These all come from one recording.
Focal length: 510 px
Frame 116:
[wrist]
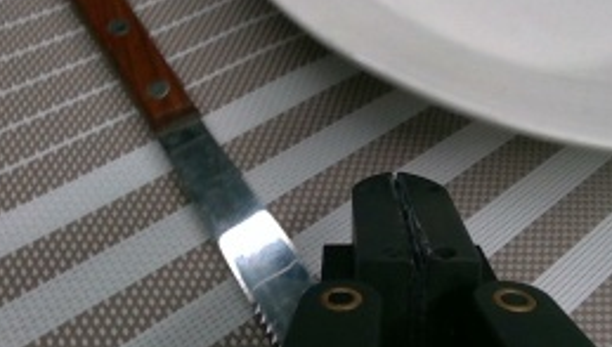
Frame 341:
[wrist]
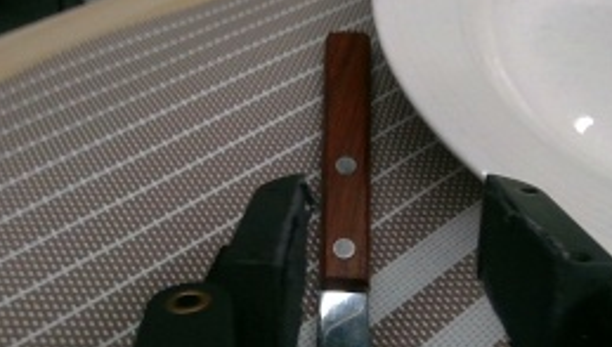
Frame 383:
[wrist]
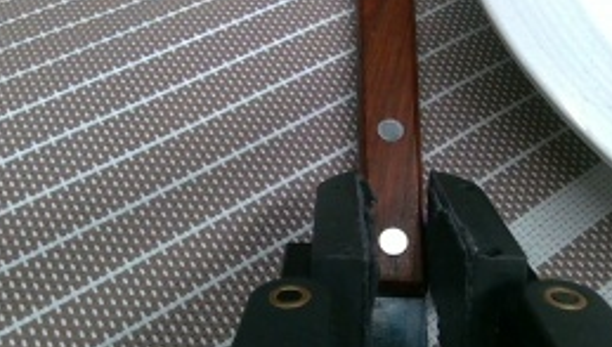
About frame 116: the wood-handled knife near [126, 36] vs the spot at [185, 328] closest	The spot at [185, 328].
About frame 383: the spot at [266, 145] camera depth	0.125 metres.
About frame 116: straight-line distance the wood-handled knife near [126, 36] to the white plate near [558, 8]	0.145 metres.
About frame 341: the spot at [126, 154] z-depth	0.167 metres.
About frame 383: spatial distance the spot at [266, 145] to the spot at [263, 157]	0.003 metres.
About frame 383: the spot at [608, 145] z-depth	0.083 metres.
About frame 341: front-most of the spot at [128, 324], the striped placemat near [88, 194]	The spot at [128, 324].
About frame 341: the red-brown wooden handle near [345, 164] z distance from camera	0.151 metres.
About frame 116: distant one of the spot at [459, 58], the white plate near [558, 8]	The white plate near [558, 8].
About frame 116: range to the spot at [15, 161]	0.138 metres.
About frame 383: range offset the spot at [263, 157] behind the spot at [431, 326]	0.036 metres.
